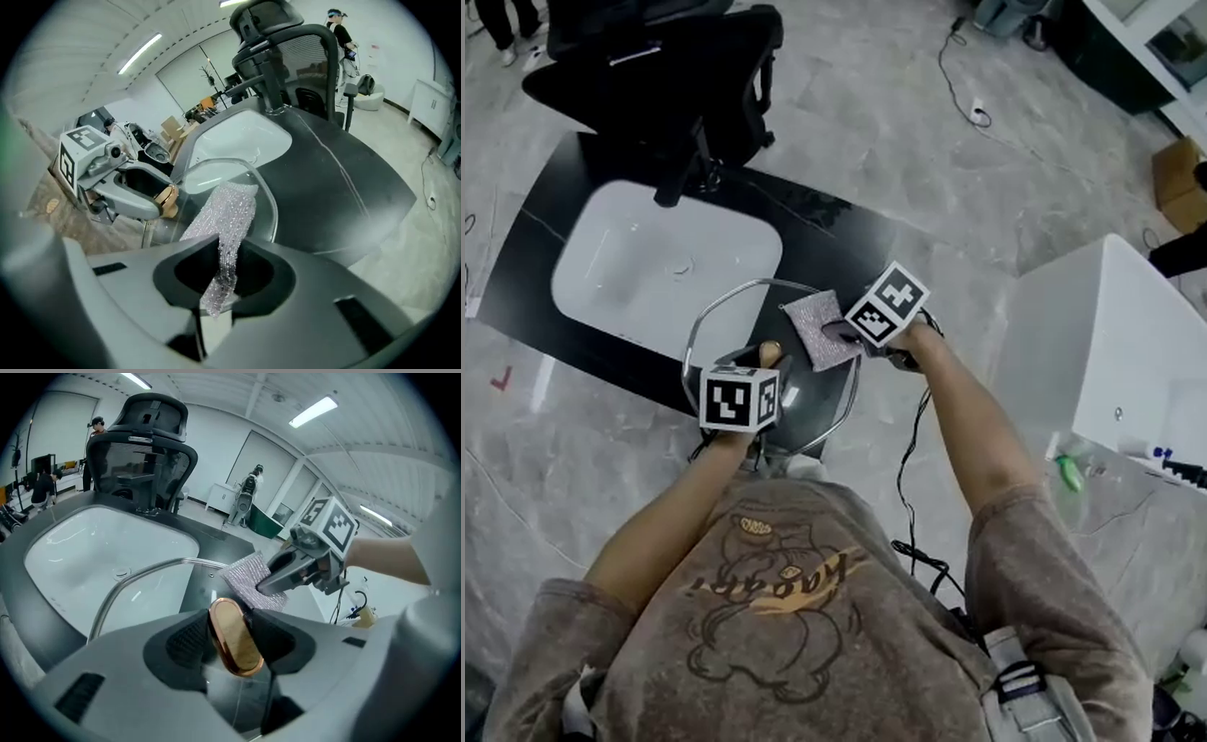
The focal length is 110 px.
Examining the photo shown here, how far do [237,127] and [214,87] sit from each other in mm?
3653

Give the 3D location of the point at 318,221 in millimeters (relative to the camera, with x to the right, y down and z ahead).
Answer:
(101, 45, 98)

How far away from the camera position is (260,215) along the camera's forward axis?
5.29 inches

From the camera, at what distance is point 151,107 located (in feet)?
9.61

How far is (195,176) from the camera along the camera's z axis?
27.3 cm

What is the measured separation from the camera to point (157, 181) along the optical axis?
161mm

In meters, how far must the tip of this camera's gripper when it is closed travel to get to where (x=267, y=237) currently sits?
0.05

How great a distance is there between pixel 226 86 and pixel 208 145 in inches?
152.36

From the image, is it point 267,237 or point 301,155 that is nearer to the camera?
point 267,237

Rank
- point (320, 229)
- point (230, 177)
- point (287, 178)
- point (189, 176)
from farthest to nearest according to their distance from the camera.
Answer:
point (189, 176), point (230, 177), point (287, 178), point (320, 229)

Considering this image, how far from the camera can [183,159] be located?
1.352 feet

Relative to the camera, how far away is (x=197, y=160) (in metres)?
0.42

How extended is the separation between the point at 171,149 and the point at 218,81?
9.074 feet

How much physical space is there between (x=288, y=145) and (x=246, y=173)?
10.5 cm

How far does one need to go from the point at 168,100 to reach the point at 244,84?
4.29m

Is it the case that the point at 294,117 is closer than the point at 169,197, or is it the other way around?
the point at 169,197

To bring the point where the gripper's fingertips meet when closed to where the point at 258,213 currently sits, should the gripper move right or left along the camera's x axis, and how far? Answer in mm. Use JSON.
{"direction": "right", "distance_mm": 45}

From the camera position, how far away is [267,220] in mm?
126

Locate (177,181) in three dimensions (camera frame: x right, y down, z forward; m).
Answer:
(-0.148, 0.001, 0.294)

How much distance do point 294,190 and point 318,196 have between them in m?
0.03

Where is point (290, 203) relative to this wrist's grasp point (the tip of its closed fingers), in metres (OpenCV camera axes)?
(0.085, -0.025, 0.021)

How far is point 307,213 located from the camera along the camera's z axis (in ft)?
0.36

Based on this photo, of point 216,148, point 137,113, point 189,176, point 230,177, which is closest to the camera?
point 230,177

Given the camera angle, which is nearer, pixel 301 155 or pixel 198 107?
pixel 301 155

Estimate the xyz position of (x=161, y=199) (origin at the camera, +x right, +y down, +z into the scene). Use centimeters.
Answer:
(-9.8, 2.7, 14.0)

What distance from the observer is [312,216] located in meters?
0.10
